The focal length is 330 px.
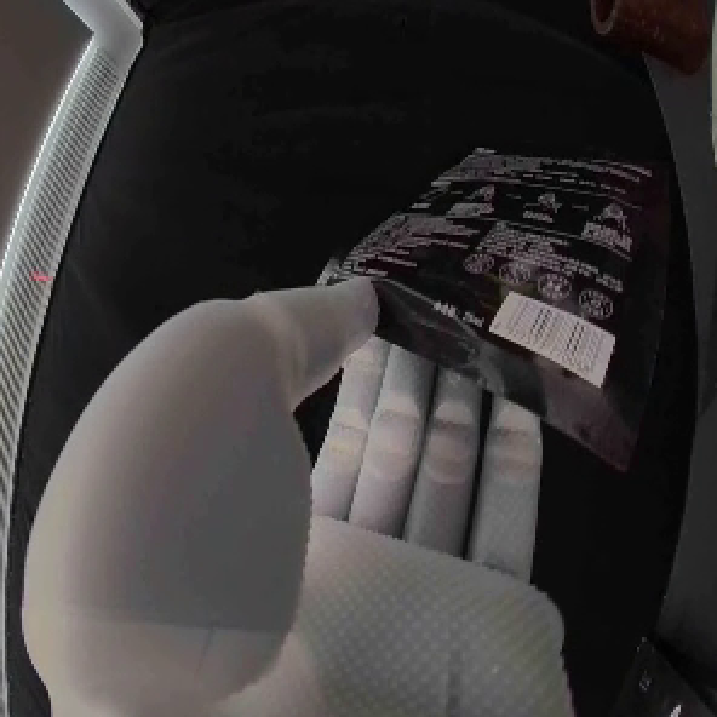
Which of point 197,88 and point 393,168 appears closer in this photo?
point 393,168

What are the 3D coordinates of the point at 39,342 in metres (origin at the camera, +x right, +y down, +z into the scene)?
(-1.255, -0.054, 0.884)

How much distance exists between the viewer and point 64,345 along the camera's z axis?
83.9 cm

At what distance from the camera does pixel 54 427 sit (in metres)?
0.799

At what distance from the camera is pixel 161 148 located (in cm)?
85.3

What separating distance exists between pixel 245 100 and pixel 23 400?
127.5cm

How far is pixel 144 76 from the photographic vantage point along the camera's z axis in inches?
38.19

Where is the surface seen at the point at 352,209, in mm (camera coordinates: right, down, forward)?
(-6, -251, 667)

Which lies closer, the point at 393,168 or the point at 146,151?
the point at 393,168

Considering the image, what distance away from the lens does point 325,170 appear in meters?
0.697

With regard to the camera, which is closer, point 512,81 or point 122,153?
point 512,81

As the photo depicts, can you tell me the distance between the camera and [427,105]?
0.672 metres

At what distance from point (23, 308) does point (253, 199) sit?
1035 millimetres

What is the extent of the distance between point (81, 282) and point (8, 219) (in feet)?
1.287

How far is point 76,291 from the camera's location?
86.0 centimetres

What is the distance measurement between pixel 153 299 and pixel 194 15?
105.2cm

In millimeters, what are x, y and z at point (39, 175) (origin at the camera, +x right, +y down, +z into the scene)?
(-1175, -590, 767)

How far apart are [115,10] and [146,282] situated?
116.9 cm

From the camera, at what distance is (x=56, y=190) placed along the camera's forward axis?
0.847 m

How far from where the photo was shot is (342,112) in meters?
0.714

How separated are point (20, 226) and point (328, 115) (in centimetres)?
117.7
